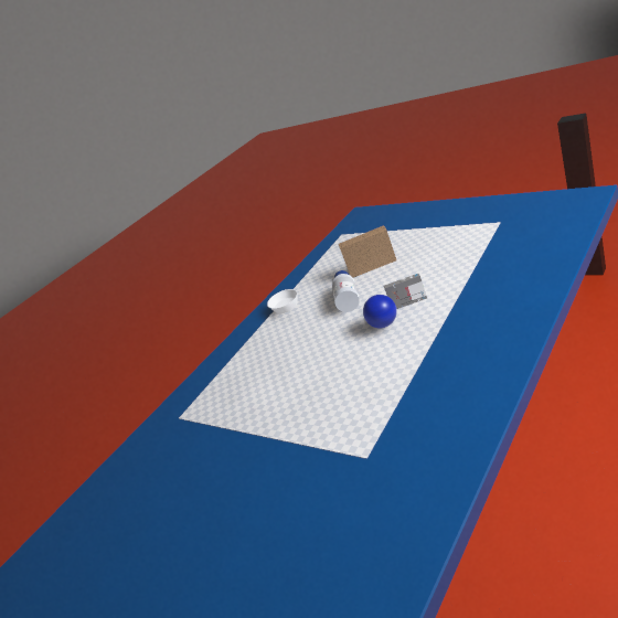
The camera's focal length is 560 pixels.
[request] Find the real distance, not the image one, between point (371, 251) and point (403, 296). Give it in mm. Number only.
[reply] 172
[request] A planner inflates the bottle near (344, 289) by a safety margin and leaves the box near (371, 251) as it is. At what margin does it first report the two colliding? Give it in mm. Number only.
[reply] 22
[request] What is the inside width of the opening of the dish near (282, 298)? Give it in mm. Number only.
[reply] 62
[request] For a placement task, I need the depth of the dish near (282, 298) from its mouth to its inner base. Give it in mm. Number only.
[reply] 15
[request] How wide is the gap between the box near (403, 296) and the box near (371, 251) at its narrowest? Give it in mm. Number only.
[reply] 158
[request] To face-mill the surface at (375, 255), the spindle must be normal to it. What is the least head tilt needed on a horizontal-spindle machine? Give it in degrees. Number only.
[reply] 0
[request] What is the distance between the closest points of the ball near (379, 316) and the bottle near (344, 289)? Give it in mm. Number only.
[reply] 55
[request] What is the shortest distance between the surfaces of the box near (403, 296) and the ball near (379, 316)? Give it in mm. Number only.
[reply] 10
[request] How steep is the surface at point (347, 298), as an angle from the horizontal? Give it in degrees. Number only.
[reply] 90
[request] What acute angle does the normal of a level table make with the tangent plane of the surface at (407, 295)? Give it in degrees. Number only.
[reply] 0
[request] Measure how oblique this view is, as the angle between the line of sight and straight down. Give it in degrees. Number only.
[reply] 61
